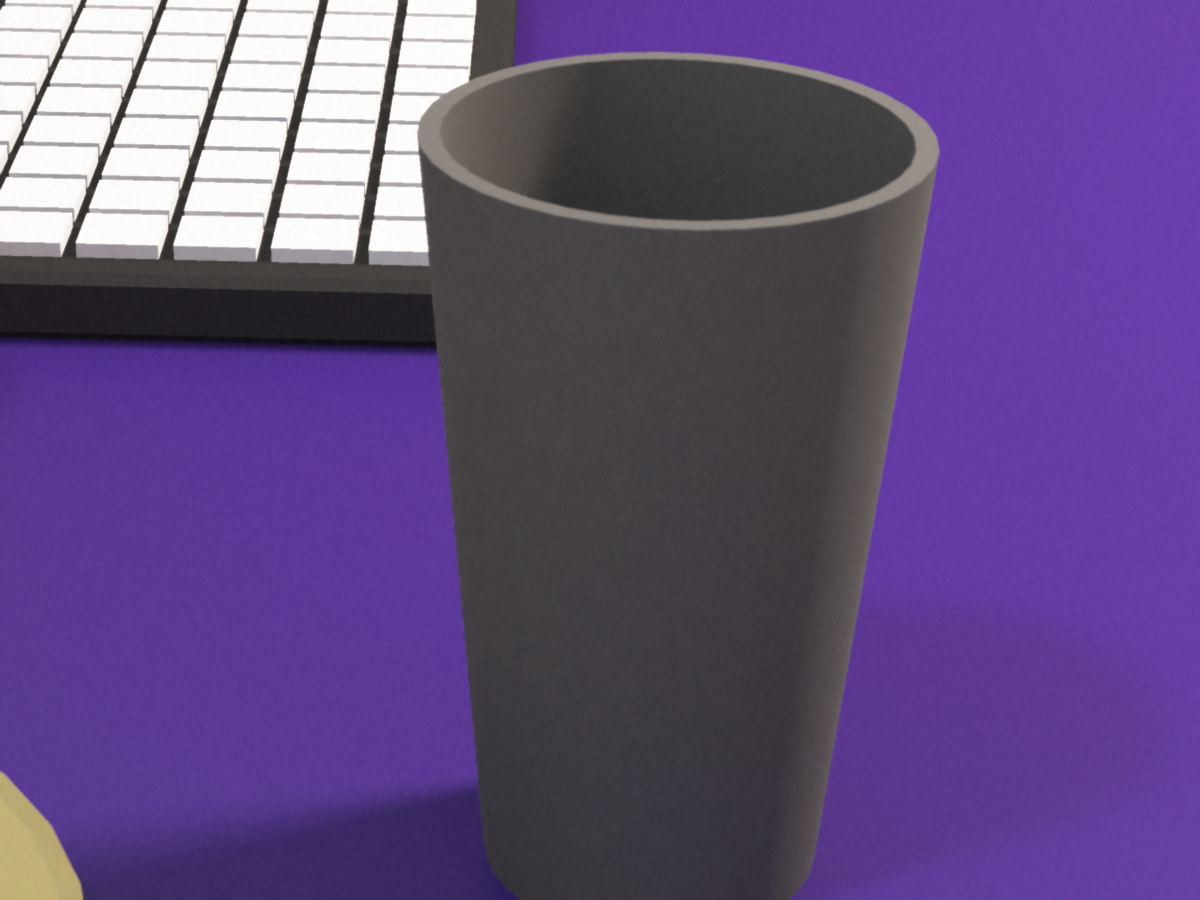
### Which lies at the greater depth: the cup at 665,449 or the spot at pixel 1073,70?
the spot at pixel 1073,70

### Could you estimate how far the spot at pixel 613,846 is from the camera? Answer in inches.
about 17.6 inches

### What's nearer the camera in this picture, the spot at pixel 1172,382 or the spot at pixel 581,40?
the spot at pixel 1172,382

